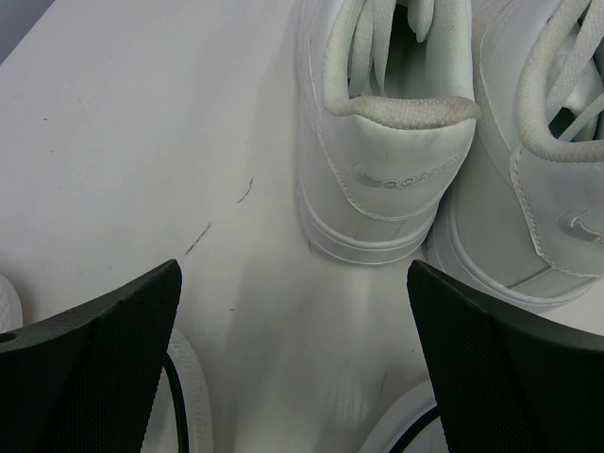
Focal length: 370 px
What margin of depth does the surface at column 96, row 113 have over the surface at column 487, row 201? 10 centimetres
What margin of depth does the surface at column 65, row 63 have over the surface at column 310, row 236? 8 centimetres
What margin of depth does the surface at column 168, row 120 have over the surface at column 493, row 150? 11 centimetres
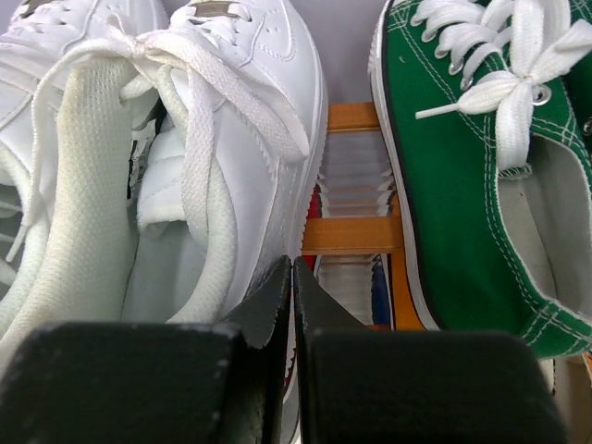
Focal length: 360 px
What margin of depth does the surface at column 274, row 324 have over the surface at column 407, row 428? 5 centimetres
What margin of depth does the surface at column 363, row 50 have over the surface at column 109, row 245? 19 centimetres
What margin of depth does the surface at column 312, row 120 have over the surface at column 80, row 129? 7 centimetres
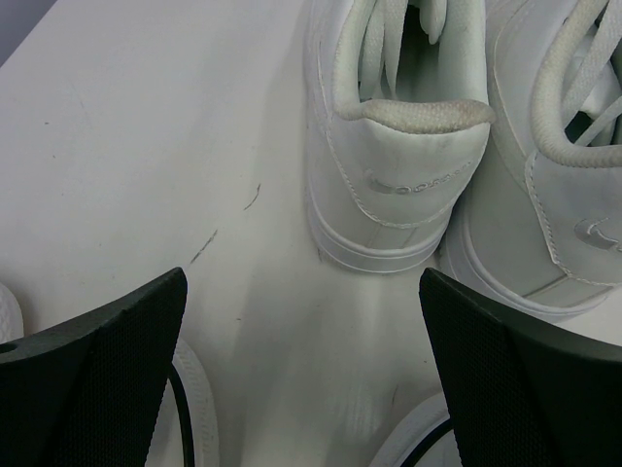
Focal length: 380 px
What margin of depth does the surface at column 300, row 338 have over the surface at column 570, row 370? 13 centimetres
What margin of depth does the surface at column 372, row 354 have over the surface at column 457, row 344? 7 centimetres
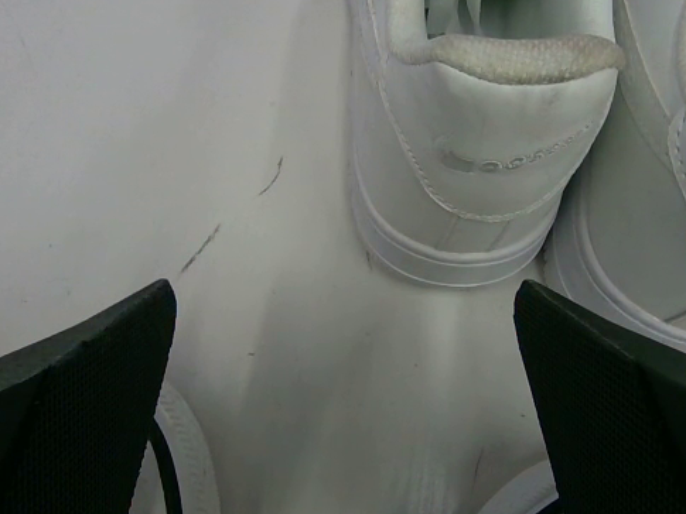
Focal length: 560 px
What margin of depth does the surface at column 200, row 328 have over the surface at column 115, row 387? 9 centimetres
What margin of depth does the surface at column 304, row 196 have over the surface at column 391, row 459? 4 centimetres
